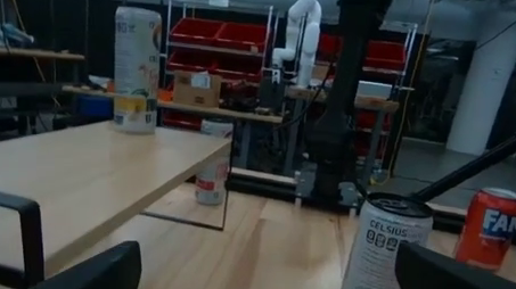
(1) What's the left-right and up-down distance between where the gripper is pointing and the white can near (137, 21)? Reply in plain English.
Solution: Correction is 13.6 centimeters left and 10.4 centimeters up.
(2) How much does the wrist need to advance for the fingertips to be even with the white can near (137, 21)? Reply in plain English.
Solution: Around 39.5 centimeters to go.
